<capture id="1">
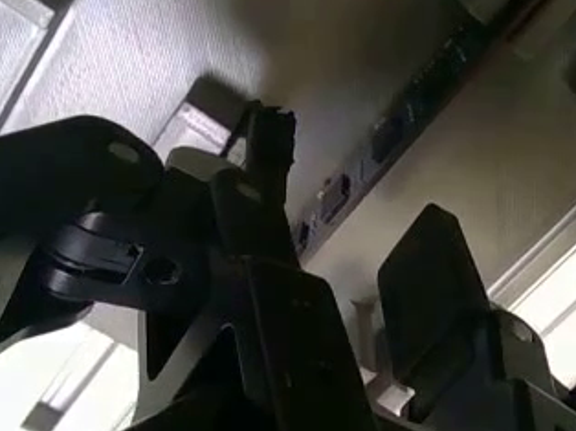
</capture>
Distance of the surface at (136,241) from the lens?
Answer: 10 centimetres.
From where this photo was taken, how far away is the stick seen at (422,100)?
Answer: 15 centimetres.
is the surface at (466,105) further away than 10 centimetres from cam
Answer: Yes.
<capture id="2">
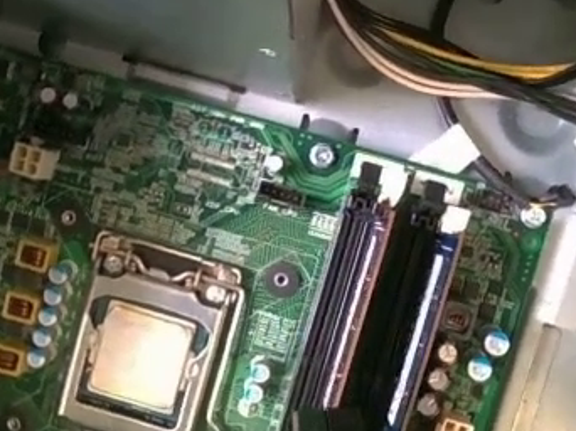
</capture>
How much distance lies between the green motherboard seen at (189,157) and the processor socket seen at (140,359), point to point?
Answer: 7 centimetres.
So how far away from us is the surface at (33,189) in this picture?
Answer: 22 centimetres.
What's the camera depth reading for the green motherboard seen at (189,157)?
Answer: 22 centimetres.
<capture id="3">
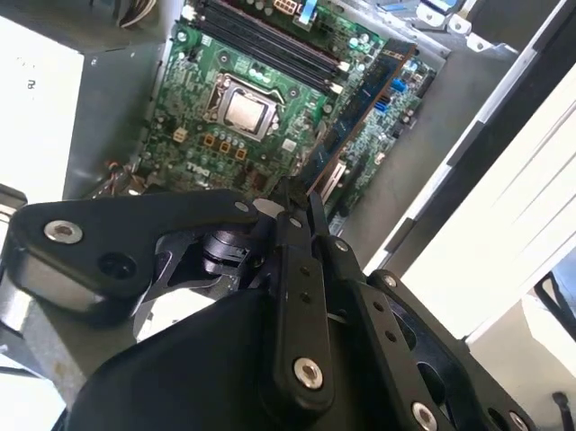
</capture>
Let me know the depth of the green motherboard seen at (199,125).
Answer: 38 centimetres.
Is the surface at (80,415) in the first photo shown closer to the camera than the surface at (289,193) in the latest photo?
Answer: No.
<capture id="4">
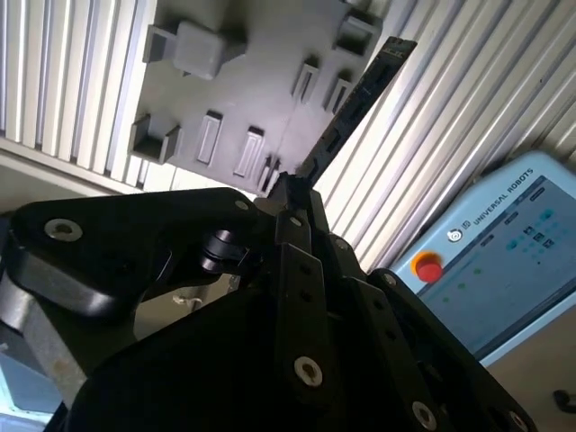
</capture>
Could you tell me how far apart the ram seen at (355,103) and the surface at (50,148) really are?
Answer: 40 centimetres.
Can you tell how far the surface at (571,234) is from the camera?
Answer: 41 centimetres.
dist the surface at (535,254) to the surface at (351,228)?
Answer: 22 centimetres.
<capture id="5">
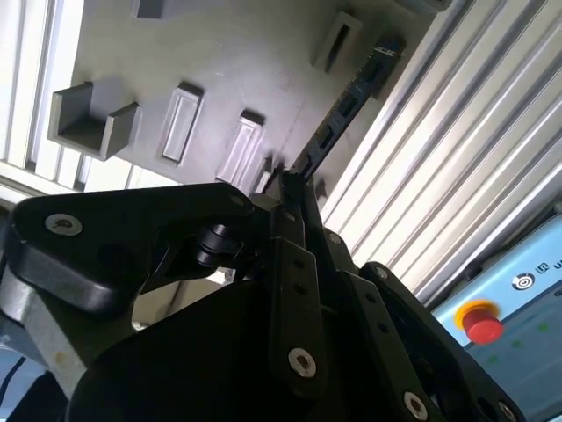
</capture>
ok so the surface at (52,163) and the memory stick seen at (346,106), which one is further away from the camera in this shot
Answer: The surface at (52,163).
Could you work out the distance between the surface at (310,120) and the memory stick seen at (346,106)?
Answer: 10 centimetres.
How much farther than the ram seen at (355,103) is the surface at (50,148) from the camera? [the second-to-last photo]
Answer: 26 centimetres.
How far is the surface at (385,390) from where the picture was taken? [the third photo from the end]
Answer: 7 centimetres.
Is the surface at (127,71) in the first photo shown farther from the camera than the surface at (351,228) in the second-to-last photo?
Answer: No.
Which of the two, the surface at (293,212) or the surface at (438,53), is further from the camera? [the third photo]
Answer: The surface at (438,53).
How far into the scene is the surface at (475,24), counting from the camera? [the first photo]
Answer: 14 centimetres.
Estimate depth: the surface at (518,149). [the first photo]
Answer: 16 centimetres.
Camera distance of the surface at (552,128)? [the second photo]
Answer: 23 centimetres.
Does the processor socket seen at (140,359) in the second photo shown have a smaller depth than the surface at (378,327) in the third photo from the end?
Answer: No.
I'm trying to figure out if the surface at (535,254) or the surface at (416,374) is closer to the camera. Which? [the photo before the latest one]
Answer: The surface at (416,374).
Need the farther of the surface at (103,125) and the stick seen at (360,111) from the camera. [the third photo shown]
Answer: The surface at (103,125).
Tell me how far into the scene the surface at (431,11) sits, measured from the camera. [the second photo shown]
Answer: 23 centimetres.
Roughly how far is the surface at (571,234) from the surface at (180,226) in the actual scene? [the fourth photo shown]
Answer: 48 centimetres.
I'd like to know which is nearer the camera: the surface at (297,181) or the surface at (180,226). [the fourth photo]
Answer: The surface at (180,226).
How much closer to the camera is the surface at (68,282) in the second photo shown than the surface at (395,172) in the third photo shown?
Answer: 13 centimetres.
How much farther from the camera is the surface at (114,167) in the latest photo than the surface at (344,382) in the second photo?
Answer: 8 centimetres.
